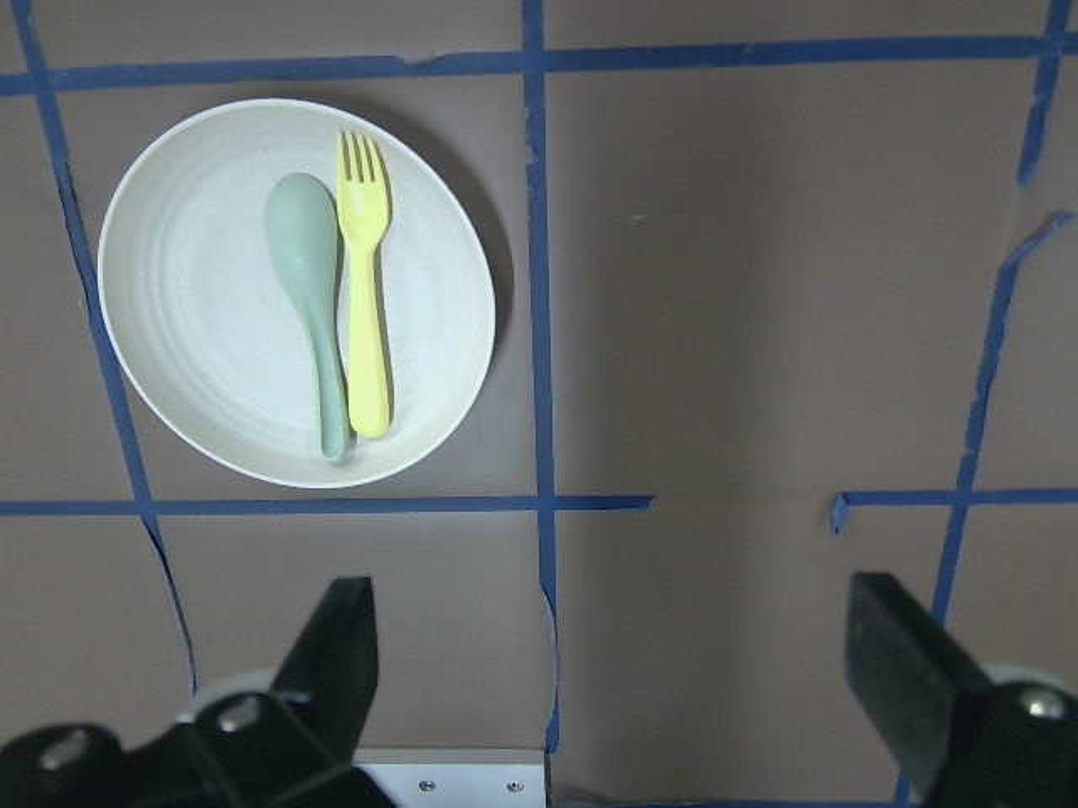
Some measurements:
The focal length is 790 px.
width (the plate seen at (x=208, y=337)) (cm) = 20
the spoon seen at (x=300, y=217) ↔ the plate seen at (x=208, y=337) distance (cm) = 9
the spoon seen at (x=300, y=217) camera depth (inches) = 15
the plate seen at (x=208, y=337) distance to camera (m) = 0.42
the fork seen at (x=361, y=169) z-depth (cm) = 38
